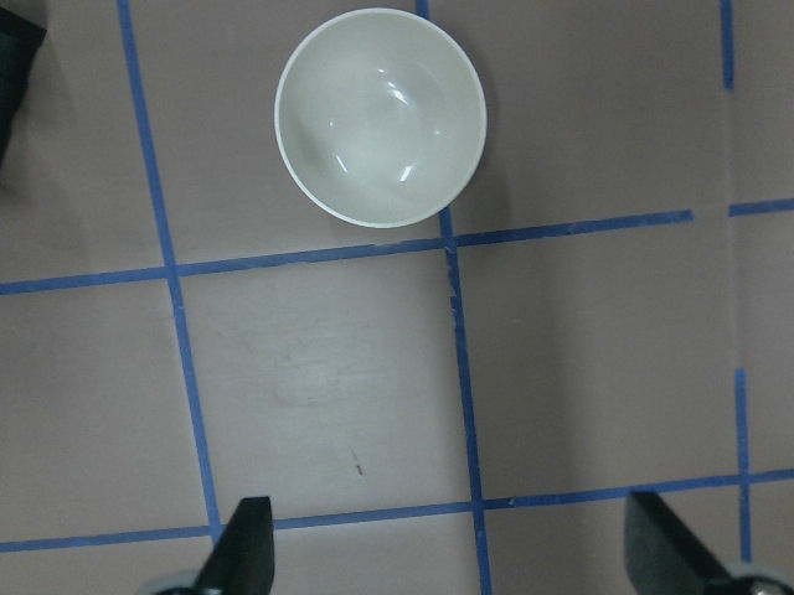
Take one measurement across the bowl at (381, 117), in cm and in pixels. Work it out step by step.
Real size ≈ 15.4 cm
Edge pixels: (274, 118), (485, 118)
Size in pixels = 485 − 274 = 211 px
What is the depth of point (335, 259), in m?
0.495
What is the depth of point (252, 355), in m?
0.507
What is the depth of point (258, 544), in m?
0.133
